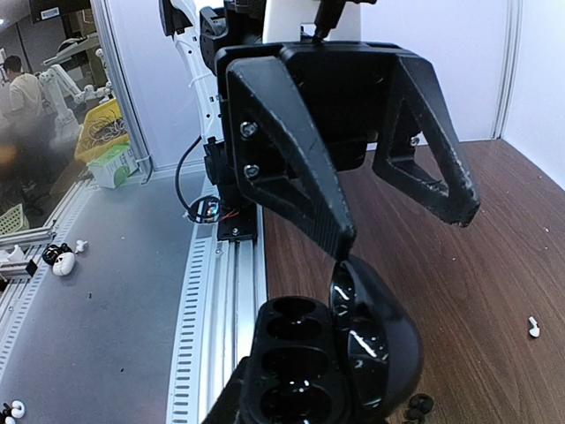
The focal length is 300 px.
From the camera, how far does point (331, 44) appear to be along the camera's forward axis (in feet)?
0.409

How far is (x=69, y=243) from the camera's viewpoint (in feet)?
1.756

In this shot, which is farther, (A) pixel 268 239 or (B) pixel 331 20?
(A) pixel 268 239

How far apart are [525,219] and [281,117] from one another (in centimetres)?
58.6

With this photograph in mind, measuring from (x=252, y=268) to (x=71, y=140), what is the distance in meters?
1.094

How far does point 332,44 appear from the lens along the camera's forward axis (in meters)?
0.125

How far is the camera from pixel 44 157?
1.039 meters

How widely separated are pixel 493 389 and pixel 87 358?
53.3 cm

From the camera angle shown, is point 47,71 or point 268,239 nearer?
point 268,239

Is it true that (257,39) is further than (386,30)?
No

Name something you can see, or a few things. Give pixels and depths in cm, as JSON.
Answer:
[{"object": "glossy black oval charging case", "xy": [300, 353], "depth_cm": 7.0}]

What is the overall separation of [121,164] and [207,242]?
392 mm

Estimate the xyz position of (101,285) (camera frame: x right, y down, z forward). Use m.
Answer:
(-0.320, 0.130, 0.437)

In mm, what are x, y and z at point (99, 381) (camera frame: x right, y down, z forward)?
(-251, 229, 301)

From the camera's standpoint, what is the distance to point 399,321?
6.6cm

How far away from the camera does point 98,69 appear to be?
95.6cm

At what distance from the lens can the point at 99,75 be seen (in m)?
0.967

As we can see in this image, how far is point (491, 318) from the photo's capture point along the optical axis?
1.054 ft
